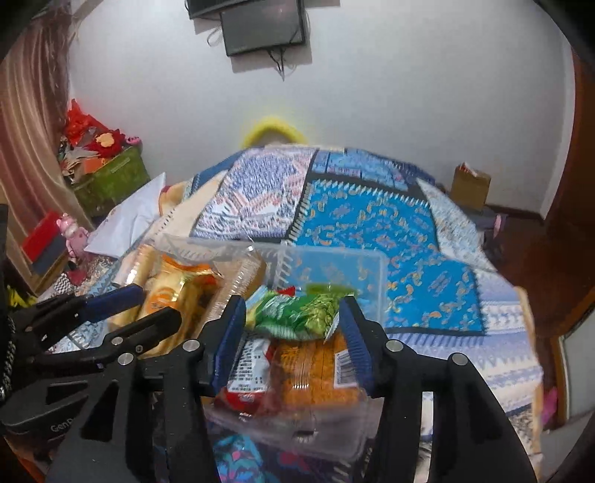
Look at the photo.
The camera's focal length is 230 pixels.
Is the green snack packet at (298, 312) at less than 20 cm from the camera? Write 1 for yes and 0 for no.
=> 1
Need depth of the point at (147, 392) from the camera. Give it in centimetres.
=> The depth is 6.0 cm.
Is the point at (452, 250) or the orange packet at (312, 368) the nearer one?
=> The orange packet at (312, 368) is closer.
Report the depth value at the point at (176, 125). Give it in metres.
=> Close to 1.165 m.
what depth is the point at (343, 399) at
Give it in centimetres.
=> The depth is 10.4 cm.
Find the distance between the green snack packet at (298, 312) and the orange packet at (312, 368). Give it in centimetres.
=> Just about 4.1 cm.
